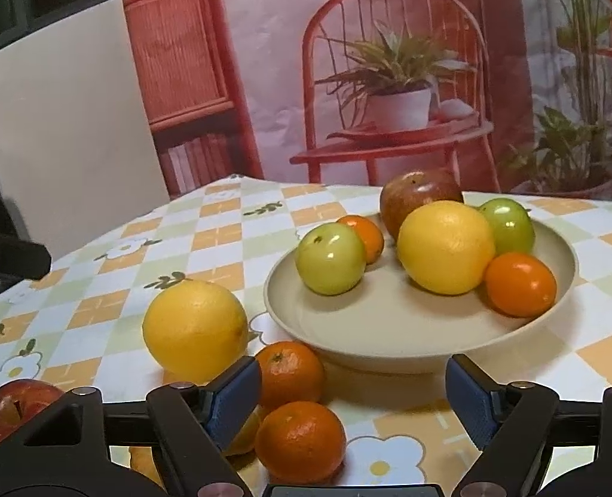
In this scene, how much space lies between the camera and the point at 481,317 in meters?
0.241

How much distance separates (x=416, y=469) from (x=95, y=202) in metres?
1.288

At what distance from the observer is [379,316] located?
10.54 inches

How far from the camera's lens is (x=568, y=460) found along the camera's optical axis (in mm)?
129

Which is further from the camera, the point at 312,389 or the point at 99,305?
the point at 99,305

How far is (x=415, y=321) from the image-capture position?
0.256m

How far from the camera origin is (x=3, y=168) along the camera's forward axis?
1158mm

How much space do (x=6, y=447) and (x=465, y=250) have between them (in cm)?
23.2

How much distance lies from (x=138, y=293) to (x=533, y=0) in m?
1.006

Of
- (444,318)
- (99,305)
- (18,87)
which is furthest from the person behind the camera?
(18,87)

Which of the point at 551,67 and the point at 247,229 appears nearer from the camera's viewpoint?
the point at 247,229

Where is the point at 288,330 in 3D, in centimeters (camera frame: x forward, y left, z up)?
(23.1, 1.0, -4.3)

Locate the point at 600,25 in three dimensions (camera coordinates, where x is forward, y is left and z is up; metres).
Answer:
(0.832, -0.718, 0.572)

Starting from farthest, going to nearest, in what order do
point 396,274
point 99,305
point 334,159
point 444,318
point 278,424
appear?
point 334,159 > point 99,305 > point 396,274 > point 444,318 > point 278,424

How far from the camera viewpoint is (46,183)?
1196 millimetres

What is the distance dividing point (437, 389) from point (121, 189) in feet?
3.986

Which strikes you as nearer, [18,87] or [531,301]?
[531,301]

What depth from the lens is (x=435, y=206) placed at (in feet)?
0.850

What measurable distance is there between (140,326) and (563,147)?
1041 mm

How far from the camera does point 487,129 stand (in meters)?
0.938

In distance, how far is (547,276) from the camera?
0.213m

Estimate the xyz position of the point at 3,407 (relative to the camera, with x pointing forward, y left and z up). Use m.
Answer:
(0.157, 0.138, -0.069)

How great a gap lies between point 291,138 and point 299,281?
656 mm
